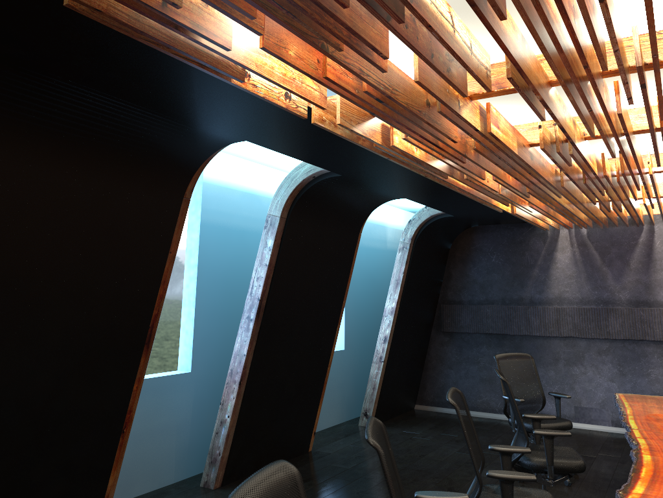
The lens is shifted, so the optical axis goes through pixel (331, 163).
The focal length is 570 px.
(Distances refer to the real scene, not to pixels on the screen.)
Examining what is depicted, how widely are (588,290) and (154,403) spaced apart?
6450 mm

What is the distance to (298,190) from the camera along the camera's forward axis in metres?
5.86

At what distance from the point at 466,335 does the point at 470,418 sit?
557cm

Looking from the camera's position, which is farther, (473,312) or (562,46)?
(473,312)

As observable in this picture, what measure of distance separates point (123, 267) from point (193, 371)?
238 centimetres

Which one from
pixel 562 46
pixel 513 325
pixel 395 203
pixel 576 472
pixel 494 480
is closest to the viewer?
pixel 562 46

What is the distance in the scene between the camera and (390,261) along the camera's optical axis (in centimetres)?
1061

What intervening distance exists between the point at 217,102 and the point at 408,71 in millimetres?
1581

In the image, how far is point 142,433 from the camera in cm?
550

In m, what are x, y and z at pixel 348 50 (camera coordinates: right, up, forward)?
(0.08, 0.53, 2.68)

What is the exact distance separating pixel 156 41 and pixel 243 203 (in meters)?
4.87

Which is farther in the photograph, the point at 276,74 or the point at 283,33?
the point at 276,74

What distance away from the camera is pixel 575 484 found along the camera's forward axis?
586cm

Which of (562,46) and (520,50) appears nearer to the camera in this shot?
(562,46)

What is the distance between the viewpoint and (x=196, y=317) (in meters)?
6.27

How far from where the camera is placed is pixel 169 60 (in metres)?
2.94

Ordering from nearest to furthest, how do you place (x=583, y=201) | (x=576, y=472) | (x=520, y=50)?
1. (x=520, y=50)
2. (x=576, y=472)
3. (x=583, y=201)

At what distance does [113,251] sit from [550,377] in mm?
7204

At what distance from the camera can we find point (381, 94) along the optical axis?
3113mm

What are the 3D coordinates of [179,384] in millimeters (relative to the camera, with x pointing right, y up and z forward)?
(-1595, -2313, 5965)

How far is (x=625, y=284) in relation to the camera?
8.42 metres

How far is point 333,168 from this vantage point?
17.5 feet

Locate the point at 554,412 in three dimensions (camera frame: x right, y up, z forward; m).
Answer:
(3.37, -3.75, 8.58)
